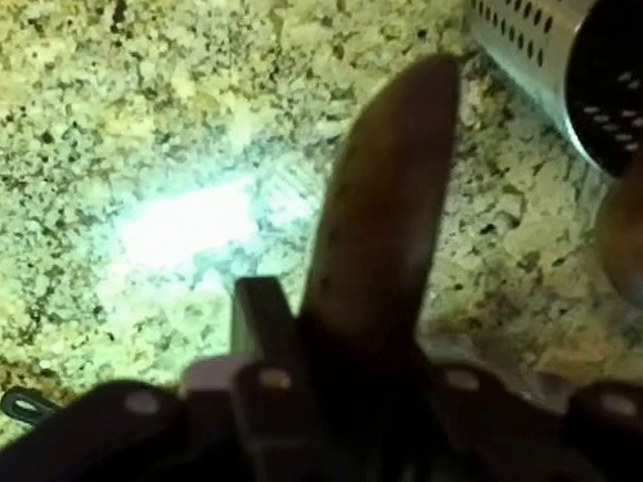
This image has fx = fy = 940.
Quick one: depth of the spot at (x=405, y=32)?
Roughly 23.7 in.
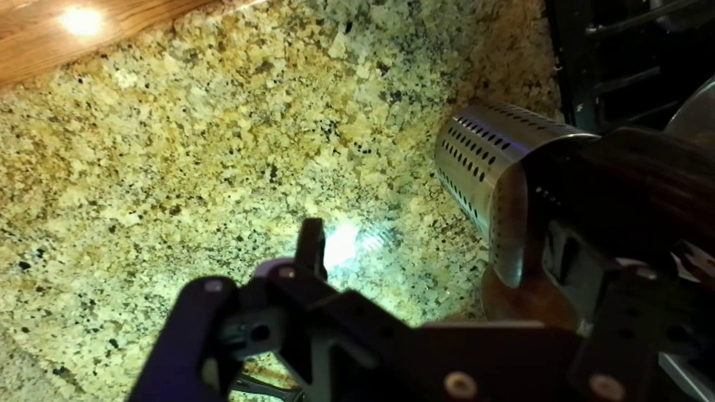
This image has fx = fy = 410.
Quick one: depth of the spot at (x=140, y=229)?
Roughly 19.2 in.
